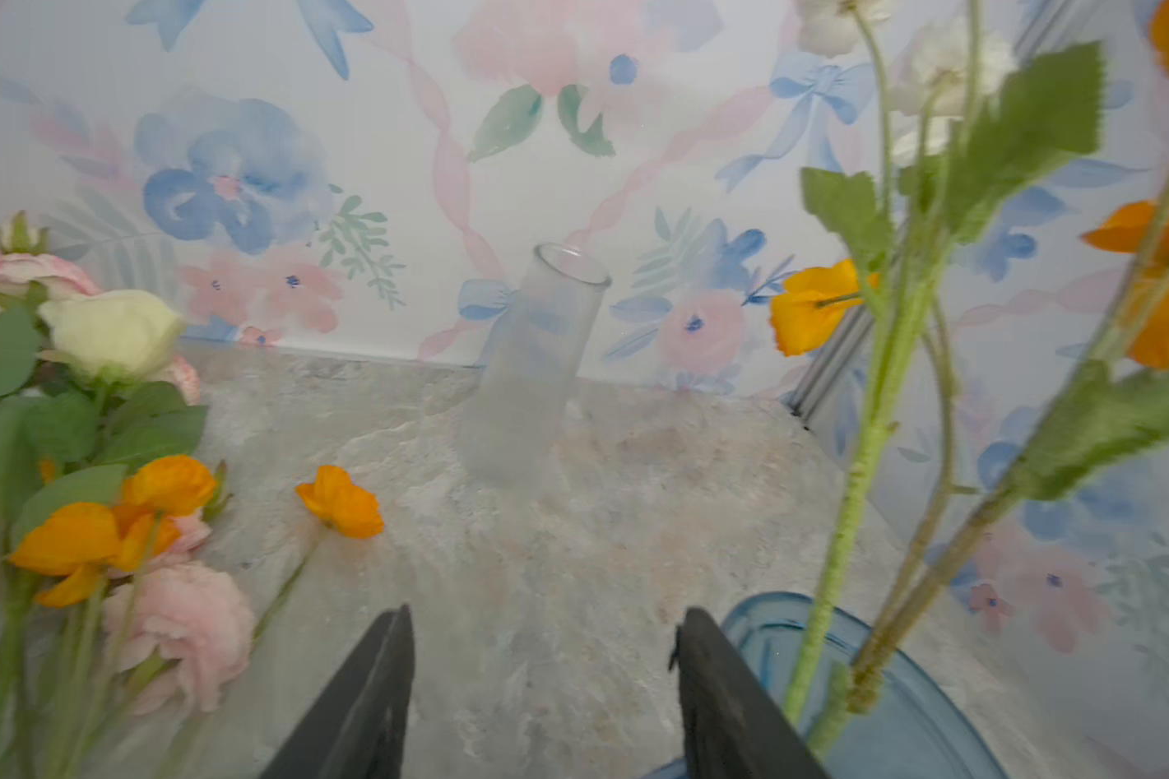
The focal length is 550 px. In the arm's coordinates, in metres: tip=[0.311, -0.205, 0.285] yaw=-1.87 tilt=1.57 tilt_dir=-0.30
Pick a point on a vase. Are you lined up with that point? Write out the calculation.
Vase: at (919, 713)
Spot straight below the gripper: below the picture
Gap right in the picture ≈ 0.157 m
Gap up in the picture ≈ 0.047 m
Picture right, in the arm's axes = (cos(yaw), sin(yaw)) = (cos(-1.87), sin(-1.87)) = (-0.295, -0.956)
Picture up, in the arm's axes = (-sin(yaw), cos(yaw)) = (0.956, -0.295)
Move = gap right × picture right + gap up × picture up = 0.157 × (-0.295, -0.956) + 0.047 × (0.956, -0.295) = (-0.001, -0.164) m
Goal = tip + move = (0.311, -0.205) + (-0.001, -0.164) = (0.310, -0.369) m
Length of the move = √((-0.001)² + (-0.164)²) = 0.164 m
Lined up (within 0.02 m)? 0.164 ≥ 0.02, so no
